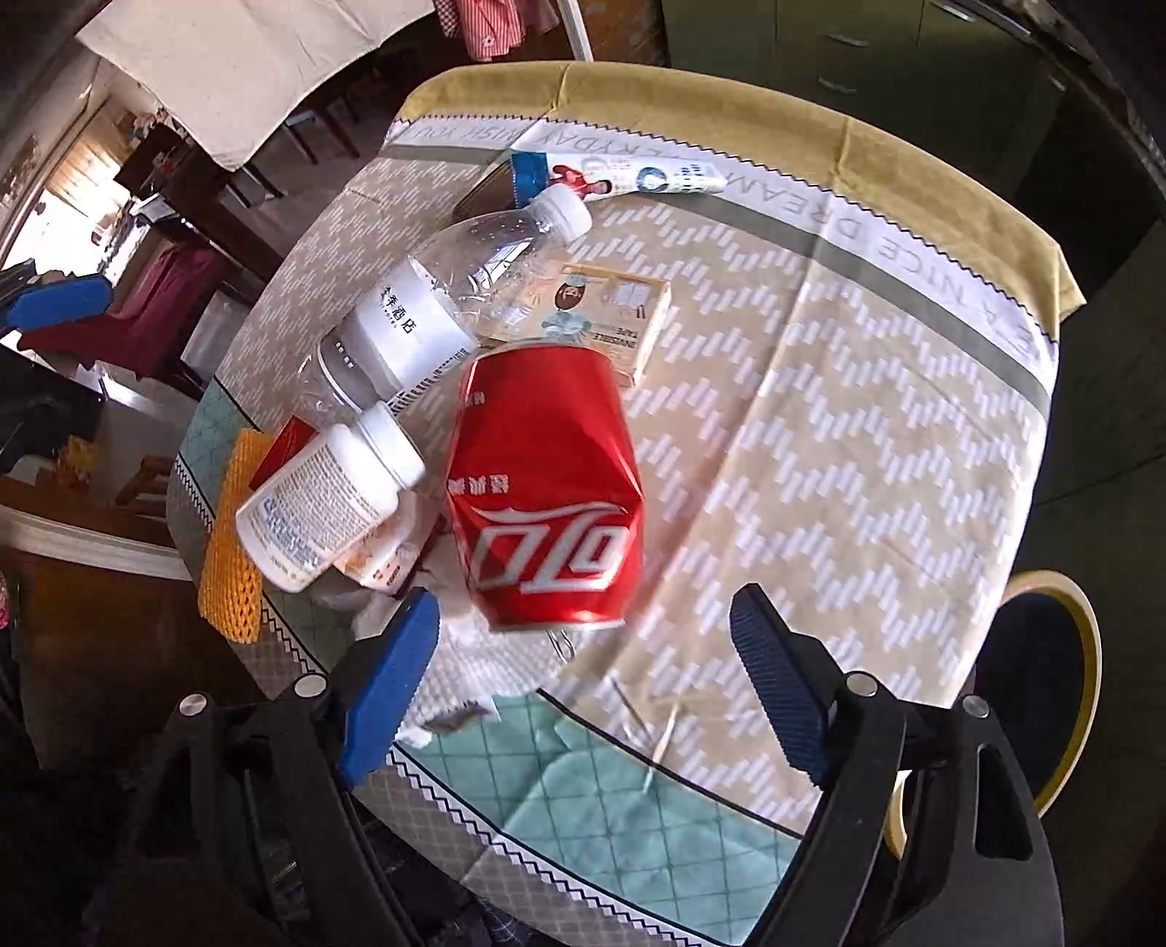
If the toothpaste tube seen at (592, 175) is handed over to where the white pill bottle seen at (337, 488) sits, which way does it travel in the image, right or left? left
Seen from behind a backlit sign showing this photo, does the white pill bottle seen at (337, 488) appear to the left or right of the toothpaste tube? right
